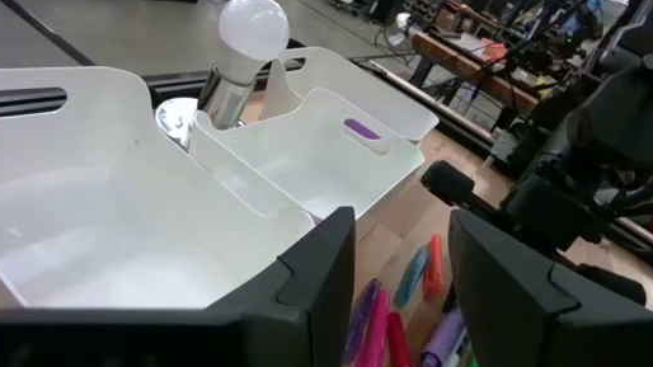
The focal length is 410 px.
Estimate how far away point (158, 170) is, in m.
0.300
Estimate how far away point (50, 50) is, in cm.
189.7
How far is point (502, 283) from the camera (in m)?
0.075
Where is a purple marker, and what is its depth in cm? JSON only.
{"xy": [362, 313], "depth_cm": 30.8}
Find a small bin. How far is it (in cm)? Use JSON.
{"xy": [328, 73], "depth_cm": 57.4}
